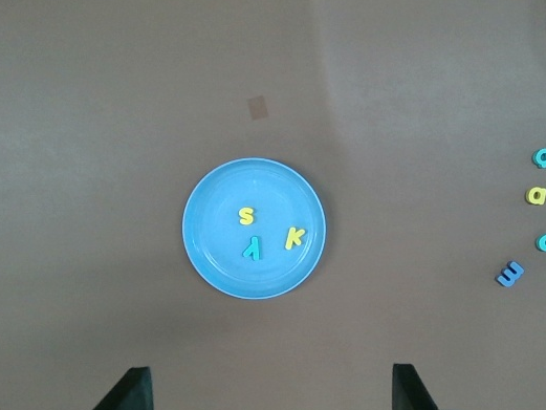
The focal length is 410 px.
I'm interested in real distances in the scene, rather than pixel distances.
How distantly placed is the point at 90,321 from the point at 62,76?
35.2 cm

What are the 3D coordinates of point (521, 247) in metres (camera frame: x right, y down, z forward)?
(0.367, 0.063, 0.573)

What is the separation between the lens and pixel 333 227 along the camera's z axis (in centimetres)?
58.3

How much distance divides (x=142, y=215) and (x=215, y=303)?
16.6 cm

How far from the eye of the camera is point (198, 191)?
566mm

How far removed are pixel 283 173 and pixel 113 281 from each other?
29.5 cm

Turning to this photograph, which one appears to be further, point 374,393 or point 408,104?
point 374,393

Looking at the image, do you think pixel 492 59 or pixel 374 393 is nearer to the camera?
pixel 492 59

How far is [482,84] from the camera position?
0.556 m

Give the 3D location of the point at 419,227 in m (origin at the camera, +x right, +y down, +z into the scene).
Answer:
(0.214, 0.032, 0.578)

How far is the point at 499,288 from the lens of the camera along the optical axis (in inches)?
22.81

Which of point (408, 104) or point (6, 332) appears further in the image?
point (6, 332)

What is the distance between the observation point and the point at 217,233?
0.586 meters

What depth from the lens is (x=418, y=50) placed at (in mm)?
556

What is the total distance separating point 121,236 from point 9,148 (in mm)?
196

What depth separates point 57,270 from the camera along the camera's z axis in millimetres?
607

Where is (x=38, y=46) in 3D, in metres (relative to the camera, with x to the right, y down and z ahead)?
(-0.319, -0.215, 0.580)

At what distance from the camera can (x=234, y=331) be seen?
604 millimetres

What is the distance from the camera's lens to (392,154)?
0.571 metres

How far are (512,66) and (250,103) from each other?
0.371 metres

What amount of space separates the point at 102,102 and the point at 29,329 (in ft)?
1.157
